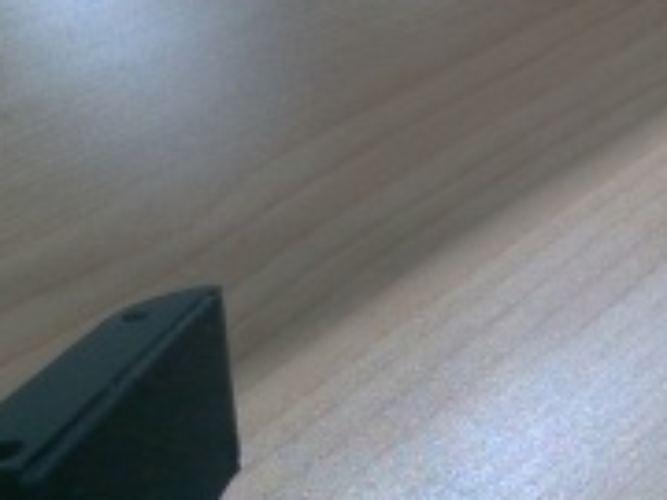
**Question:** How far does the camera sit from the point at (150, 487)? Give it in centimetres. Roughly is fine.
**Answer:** 8

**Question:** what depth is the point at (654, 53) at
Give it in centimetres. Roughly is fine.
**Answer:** 19

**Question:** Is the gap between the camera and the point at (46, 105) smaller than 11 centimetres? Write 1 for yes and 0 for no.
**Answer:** 0

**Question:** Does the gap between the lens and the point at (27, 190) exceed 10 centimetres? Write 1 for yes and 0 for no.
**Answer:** 1

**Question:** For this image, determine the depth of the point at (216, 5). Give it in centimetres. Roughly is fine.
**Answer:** 22

